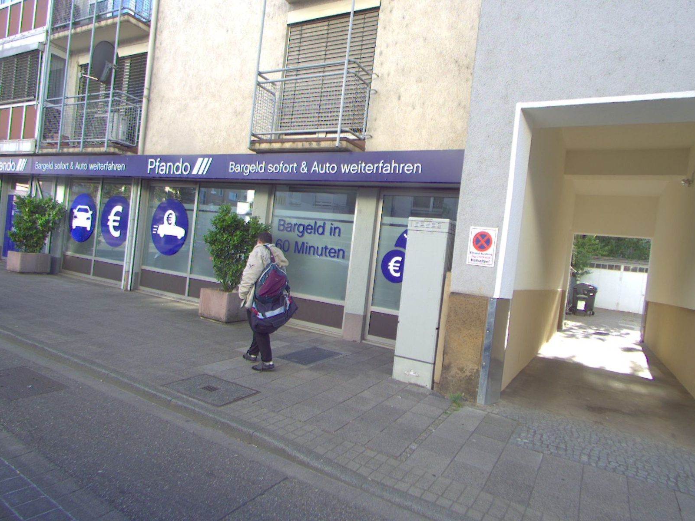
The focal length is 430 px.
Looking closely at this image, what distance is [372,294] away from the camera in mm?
6883

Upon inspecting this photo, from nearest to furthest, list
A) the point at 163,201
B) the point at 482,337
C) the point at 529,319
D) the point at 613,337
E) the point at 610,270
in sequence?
the point at 482,337 < the point at 529,319 < the point at 163,201 < the point at 613,337 < the point at 610,270

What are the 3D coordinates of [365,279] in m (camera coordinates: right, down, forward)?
(0.30, 0.29, 6.88)

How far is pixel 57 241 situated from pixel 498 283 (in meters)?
11.7

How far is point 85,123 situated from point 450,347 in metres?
9.77

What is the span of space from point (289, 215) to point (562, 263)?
7.49 metres

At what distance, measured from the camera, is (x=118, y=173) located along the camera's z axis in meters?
9.61

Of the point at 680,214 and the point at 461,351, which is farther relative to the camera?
the point at 680,214

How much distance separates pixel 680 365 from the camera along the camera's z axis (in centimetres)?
719

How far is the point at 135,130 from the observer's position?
1043 cm

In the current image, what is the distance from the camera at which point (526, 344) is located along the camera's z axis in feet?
21.4

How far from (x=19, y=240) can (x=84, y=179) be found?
82.9 inches

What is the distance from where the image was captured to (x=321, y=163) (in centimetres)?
687

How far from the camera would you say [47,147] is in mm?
11041

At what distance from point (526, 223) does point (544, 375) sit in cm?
248

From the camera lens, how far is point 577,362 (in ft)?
25.3

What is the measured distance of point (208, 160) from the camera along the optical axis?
8186mm

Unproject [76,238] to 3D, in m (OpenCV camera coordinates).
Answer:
(-6.89, -0.54, 11.34)

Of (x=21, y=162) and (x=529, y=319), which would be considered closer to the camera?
(x=529, y=319)

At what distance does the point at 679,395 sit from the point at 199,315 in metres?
7.60

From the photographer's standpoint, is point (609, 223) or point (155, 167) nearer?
point (155, 167)

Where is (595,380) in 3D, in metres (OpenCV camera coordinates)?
(3.76, 1.76, 6.25)

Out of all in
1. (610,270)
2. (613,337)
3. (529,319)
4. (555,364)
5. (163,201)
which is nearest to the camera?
(529,319)
